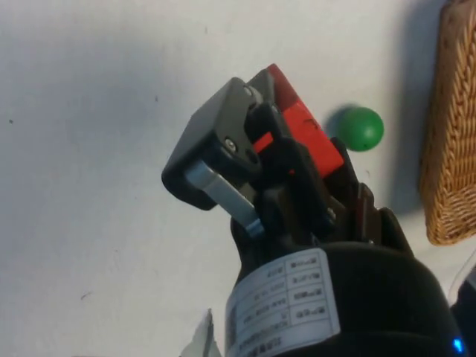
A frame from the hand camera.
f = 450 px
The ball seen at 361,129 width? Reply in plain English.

The ball seen at 361,129 is approximately 4.2 cm in width.

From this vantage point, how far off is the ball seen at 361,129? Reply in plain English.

Seen from the camera, the ball seen at 361,129 lies at a depth of 42.6 cm.

